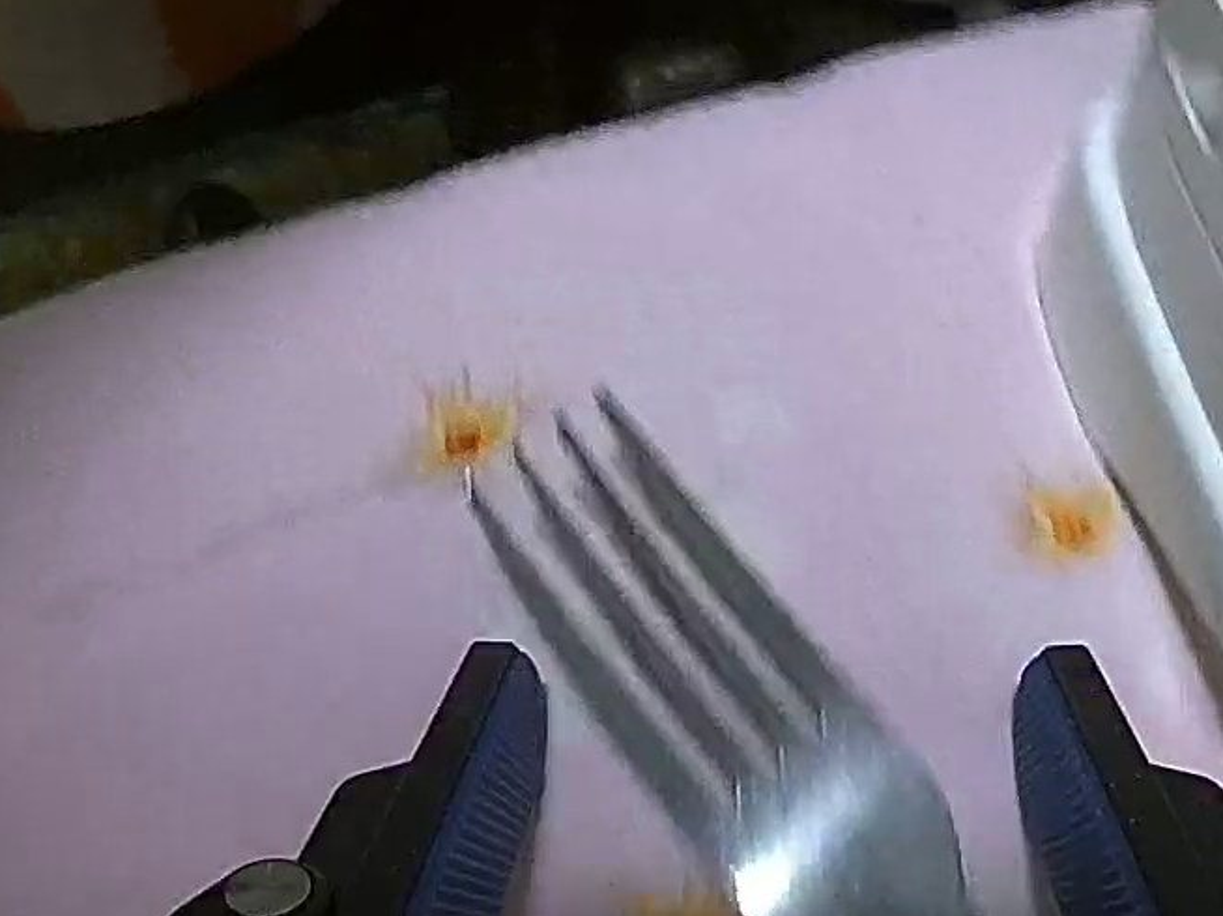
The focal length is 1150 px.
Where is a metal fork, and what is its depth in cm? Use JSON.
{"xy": [705, 685], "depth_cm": 11.0}
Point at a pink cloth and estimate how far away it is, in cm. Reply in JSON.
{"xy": [30, 627], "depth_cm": 10.7}
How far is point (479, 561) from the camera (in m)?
0.115
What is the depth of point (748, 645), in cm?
11.2
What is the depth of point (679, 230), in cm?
14.1
